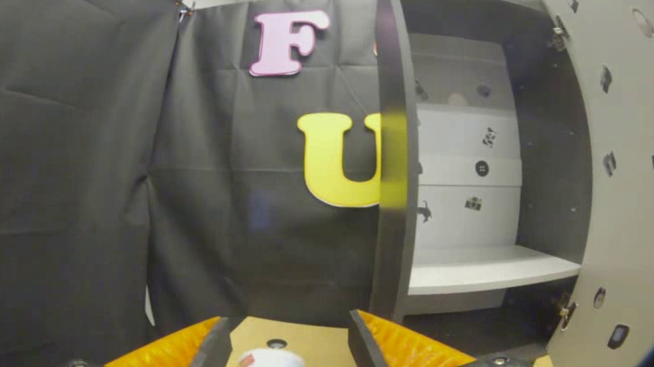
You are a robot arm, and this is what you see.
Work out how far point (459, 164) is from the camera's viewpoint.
It's about 69.0 centimeters away.

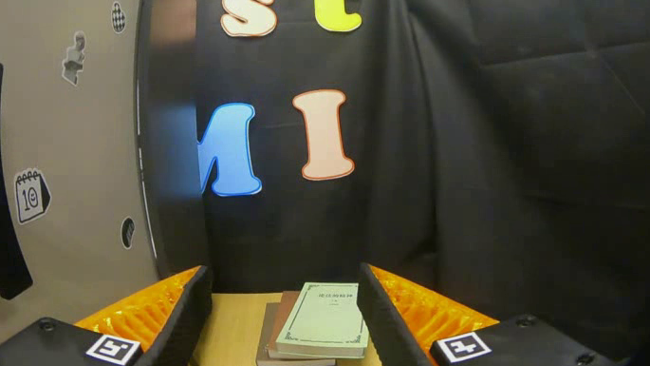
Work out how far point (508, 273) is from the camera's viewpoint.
It's about 60.6 centimeters away.

